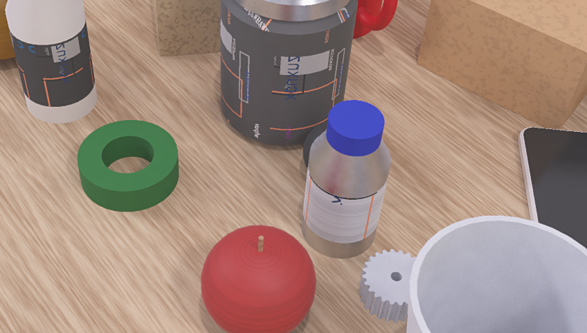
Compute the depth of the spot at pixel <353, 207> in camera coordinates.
449 mm

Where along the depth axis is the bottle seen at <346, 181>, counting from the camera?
436 mm

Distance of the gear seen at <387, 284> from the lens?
452 mm

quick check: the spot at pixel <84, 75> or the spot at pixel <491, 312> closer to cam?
the spot at pixel <491, 312>

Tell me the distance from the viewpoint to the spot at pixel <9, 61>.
585 mm

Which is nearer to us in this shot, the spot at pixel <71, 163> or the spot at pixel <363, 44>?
the spot at pixel <71, 163>

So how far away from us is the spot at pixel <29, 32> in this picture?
491 mm

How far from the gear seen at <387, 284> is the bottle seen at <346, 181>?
64 mm

